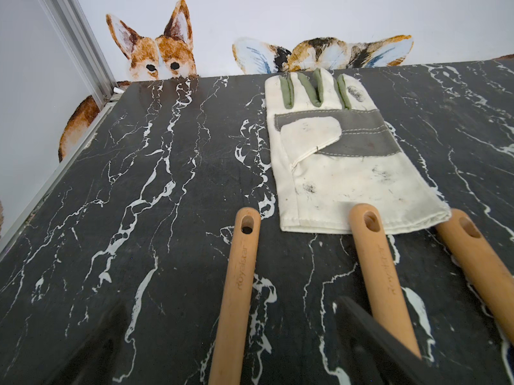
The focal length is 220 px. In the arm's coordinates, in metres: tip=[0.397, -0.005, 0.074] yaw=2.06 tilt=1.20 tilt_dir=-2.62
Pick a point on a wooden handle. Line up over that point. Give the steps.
Wooden handle: at (227, 361)
Spot straight below the gripper: (238, 332)
Gap right in the picture ~ -0.007 m
Gap up in the picture ~ -0.013 m
Picture right, in the arm's axes = (cos(yaw), sin(yaw)) = (cos(2.06), sin(2.06)) = (-0.470, 0.883)
Picture up, in the arm's axes = (-sin(yaw), cos(yaw)) = (-0.883, -0.470)
Move = gap right * picture right + gap up * picture up = -0.007 * (-0.470, 0.883) + (-0.013) * (-0.883, -0.470) = (0.015, 0.000) m
Target = tip + move = (0.397, -0.005) + (0.015, 0.000) = (0.412, -0.005) m
Distance to move = sqrt(0.015**2 + 0.000**2) = 0.015 m
Lined up to begin with (within 0.02 m)? 0.015 < 0.02, so yes
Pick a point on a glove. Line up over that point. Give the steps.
Glove: at (340, 163)
Spot straight below the gripper: (238, 332)
Gap right in the picture ~ 0.104 m
Gap up in the picture ~ 0.134 m
Picture right, in the arm's axes = (cos(yaw), sin(yaw)) = (cos(2.06), sin(2.06)) = (-0.470, 0.883)
Picture up, in the arm's axes = (-sin(yaw), cos(yaw)) = (-0.883, -0.470)
Move = gap right * picture right + gap up * picture up = 0.104 * (-0.470, 0.883) + 0.134 * (-0.883, -0.470) = (-0.167, 0.029) m
Target = tip + move = (0.397, -0.005) + (-0.167, 0.029) = (0.230, 0.024) m
Distance to move = sqrt((-0.167)**2 + 0.029**2) = 0.169 m
Lined up to begin with (within 0.02 m)? 0.169 >= 0.02, so no
